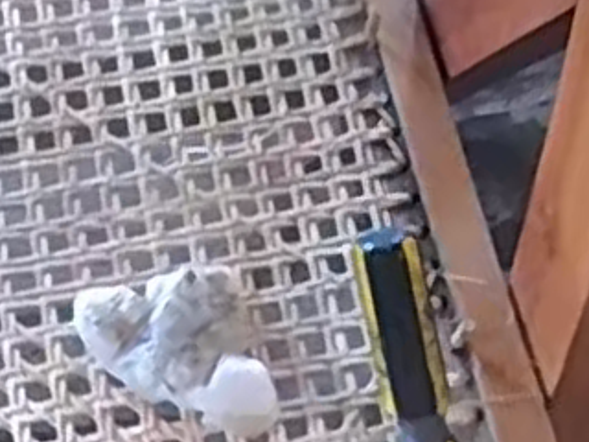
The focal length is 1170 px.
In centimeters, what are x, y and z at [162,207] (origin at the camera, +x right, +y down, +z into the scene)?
(-5.3, -0.6, 46.9)

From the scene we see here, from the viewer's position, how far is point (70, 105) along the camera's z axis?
1.583 ft

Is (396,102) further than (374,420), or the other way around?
(396,102)

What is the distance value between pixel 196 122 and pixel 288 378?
0.377 feet

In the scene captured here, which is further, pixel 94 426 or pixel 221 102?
pixel 221 102

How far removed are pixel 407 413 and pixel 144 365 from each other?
0.311 ft

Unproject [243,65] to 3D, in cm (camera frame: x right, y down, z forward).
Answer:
(-2.2, -6.6, 49.9)

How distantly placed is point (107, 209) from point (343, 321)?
103mm

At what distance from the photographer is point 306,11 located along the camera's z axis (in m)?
0.51

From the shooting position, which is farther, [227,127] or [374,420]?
[227,127]

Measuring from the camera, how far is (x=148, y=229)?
0.47m

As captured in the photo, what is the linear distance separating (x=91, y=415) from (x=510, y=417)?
0.513ft

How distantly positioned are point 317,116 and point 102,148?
0.299 feet

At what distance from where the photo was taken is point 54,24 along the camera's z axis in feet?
1.64

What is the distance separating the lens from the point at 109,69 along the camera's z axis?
1.611 feet

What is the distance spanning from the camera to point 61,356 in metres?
0.44

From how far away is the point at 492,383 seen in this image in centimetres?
45.3

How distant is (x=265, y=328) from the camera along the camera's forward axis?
1.484ft

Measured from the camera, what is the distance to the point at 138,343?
42.5 cm

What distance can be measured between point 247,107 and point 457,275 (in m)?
0.11

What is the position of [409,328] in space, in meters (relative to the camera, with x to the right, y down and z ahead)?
(0.040, 0.037, 0.416)
